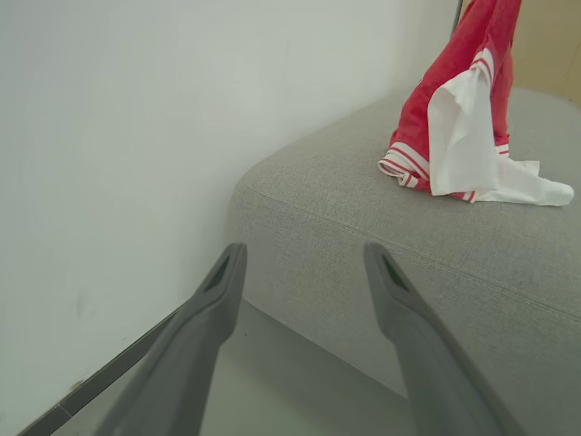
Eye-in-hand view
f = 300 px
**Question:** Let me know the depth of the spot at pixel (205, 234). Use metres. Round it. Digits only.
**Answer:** 0.58

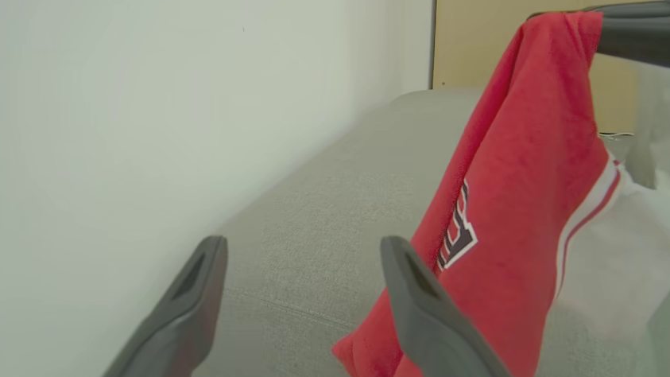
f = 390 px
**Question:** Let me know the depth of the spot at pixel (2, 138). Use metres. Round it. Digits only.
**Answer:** 0.37

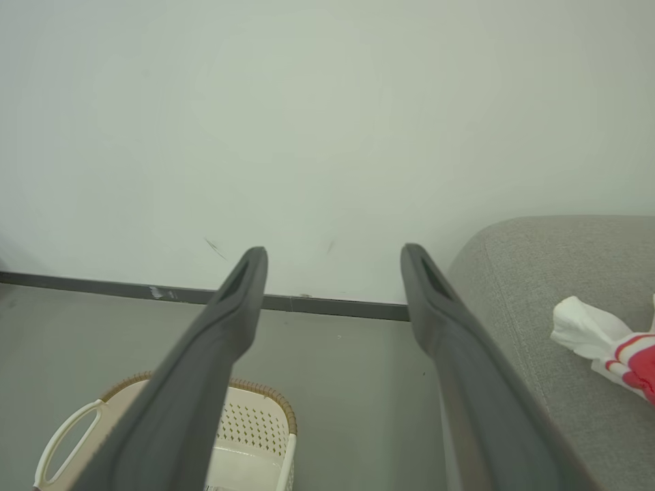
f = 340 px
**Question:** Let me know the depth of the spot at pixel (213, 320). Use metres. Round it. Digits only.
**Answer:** 0.08

